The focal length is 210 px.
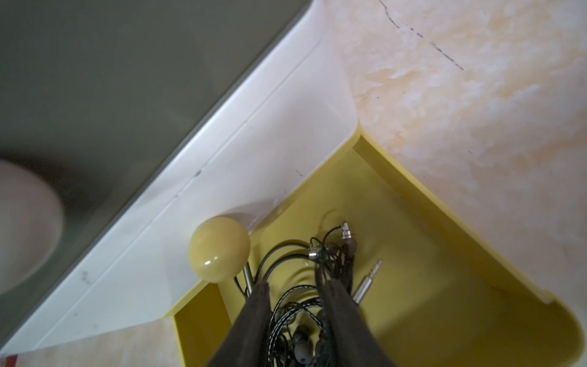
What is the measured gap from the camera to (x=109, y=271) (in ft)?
0.30

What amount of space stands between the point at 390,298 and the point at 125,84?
184 mm

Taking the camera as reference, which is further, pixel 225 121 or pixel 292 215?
pixel 292 215

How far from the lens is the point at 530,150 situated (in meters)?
0.14

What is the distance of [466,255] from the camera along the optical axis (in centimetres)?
12.9

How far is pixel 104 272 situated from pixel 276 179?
0.284 ft

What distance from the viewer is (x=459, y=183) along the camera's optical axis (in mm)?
156

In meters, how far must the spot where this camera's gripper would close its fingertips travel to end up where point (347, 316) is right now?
0.03

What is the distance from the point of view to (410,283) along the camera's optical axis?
0.490ft

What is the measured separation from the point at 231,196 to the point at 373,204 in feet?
0.40

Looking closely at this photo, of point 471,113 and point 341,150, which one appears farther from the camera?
point 471,113

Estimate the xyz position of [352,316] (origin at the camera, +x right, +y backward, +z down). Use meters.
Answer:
(0.020, -0.074, 0.046)

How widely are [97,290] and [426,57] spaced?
0.29 metres

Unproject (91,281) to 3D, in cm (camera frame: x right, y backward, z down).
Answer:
(-9.0, -9.0, 4.1)

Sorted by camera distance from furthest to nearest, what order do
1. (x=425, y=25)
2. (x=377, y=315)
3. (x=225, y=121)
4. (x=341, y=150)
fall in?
1. (x=425, y=25)
2. (x=377, y=315)
3. (x=341, y=150)
4. (x=225, y=121)

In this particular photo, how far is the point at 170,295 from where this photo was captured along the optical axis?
136 mm

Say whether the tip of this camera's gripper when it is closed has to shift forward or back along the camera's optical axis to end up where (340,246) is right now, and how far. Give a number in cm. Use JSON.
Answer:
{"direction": "forward", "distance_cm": 8.0}

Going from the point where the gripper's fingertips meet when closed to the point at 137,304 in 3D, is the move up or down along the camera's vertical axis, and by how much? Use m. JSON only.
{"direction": "down", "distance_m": 0.018}

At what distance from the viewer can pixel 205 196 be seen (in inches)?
3.62

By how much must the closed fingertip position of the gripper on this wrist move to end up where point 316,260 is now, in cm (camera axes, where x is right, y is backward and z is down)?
(1.8, -8.3, 1.4)

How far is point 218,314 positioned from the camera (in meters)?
0.19

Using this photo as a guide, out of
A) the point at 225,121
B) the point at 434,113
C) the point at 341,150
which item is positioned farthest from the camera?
the point at 434,113

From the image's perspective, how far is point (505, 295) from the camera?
0.12 meters

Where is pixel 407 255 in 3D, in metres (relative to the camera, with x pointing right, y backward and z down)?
(0.084, -0.155, 0.053)

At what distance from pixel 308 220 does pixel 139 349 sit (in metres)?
0.26

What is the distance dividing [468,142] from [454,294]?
10.6 centimetres
